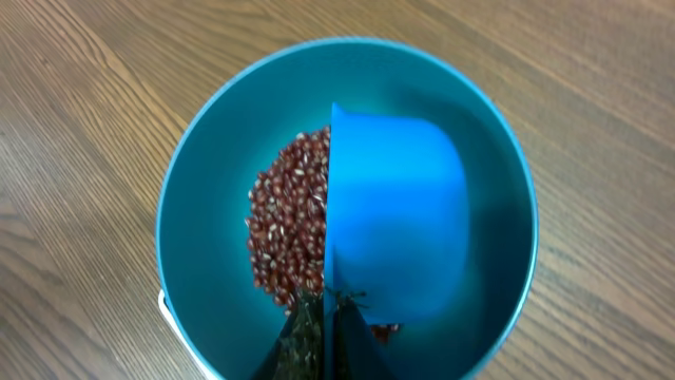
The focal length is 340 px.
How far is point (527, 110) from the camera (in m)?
0.245
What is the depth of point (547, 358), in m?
0.209
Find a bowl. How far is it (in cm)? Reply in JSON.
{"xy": [371, 74], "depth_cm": 18.1}
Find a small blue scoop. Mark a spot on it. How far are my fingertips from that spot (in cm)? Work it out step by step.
Where the fingertips would meet: at (333, 314), depth ~ 9.5 cm
Small blue scoop: at (397, 217), depth ~ 17.7 cm
Ahead = object depth - fingertip depth = 17.7 - 9.5 = 8.2 cm
Right of the fingertips ~ 3.2 cm
Down from the fingertips ~ -2.0 cm
Straight-line distance = sqrt(ahead**2 + right**2 + down**2) = sqrt(8.2**2 + 3.2**2 + (-2.0)**2) = 9.0 cm
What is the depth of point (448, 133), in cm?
18.3
